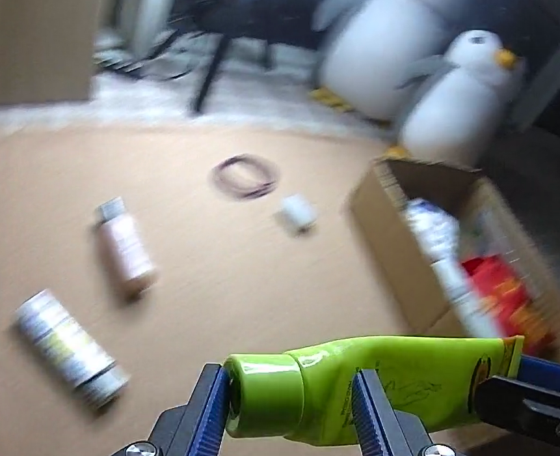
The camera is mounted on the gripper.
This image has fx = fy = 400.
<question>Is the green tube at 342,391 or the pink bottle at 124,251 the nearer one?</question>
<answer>The green tube</answer>
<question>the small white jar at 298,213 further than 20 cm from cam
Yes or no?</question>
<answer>Yes</answer>
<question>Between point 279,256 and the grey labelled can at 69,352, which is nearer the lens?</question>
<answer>The grey labelled can at 69,352</answer>
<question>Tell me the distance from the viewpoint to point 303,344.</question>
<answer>27.1 cm</answer>
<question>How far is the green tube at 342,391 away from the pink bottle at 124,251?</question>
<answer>18.4 cm</answer>
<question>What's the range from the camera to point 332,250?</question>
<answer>34.3 cm</answer>
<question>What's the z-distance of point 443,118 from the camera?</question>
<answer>43.6 cm</answer>
